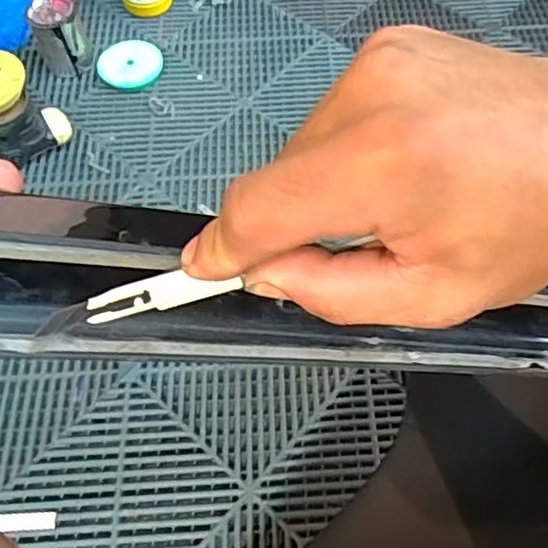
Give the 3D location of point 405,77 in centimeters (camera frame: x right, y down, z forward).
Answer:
(3.4, -5.1, 15.4)

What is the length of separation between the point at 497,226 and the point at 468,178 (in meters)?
0.02

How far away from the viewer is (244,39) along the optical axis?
0.99 meters

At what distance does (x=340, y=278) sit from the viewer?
183 mm

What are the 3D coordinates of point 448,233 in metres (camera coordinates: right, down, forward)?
(0.045, -0.011, 0.154)

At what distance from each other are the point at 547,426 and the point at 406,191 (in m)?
0.34

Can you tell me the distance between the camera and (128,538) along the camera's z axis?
2.178 feet

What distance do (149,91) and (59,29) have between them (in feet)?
0.50

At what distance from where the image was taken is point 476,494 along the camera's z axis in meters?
0.43

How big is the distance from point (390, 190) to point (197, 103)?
837 millimetres

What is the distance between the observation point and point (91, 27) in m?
1.01

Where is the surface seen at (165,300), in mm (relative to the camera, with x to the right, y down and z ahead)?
(-36, 8, 209)

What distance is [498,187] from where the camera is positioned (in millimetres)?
149

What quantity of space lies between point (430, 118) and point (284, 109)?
803 mm

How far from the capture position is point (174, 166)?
883mm

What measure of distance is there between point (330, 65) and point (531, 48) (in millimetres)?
330

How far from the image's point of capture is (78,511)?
2.230ft

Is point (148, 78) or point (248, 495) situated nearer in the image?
point (248, 495)

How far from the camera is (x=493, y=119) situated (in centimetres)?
15.2
